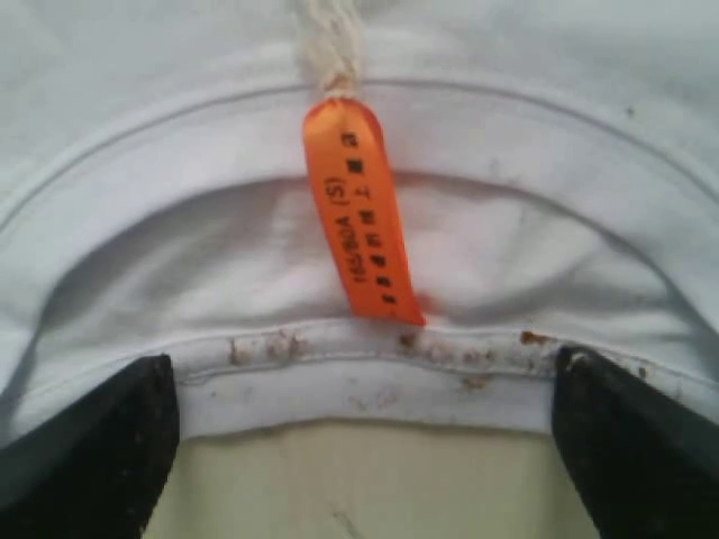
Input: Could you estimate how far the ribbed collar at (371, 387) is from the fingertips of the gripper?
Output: 0.005 metres
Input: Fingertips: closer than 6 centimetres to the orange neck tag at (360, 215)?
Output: yes
